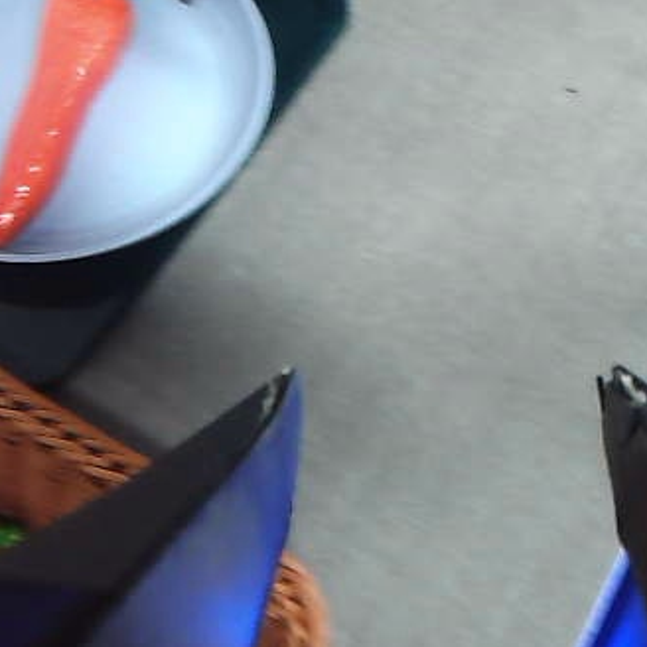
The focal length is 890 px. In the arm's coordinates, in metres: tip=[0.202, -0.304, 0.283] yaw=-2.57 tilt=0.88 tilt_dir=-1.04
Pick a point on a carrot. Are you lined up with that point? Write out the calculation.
Carrot: pixel (56, 107)
Going straight down, the gripper lands at: (426, 616)
Offset right in the picture ≈ -0.179 m
Offset up in the picture ≈ 0.216 m
Picture right, in the arm's axes = (cos(yaw), sin(yaw)) = (cos(-2.57), sin(-2.57)) = (-0.841, -0.541)
Picture up, in the arm's axes = (-sin(yaw), cos(yaw)) = (0.541, -0.841)
Move = offset right × picture right + offset up × picture up = -0.179 × (-0.841, -0.541) + 0.216 × (0.541, -0.841) = (0.267, -0.085) m
Goal = tip + move = (0.202, -0.304) + (0.267, -0.085) = (0.469, -0.389) m
Length of the move = √(0.267² + (-0.085)²) = 0.280 m
Lined up (within 0.02 m)? 0.280 ≥ 0.02, so no
